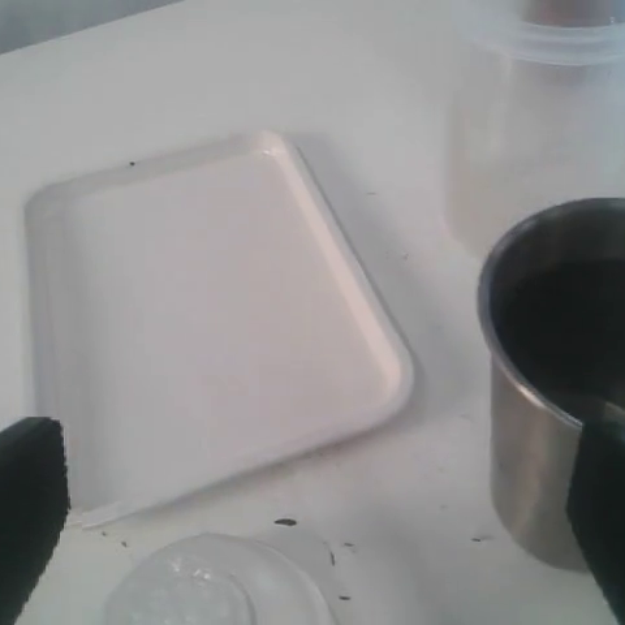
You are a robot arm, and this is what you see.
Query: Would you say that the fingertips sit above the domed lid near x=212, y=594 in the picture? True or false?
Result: true
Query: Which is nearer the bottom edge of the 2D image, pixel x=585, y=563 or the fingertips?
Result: pixel x=585, y=563
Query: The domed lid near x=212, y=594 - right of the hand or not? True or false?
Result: false
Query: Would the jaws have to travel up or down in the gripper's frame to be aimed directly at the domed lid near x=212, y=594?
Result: down
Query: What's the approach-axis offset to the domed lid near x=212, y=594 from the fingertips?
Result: approximately 66 millimetres
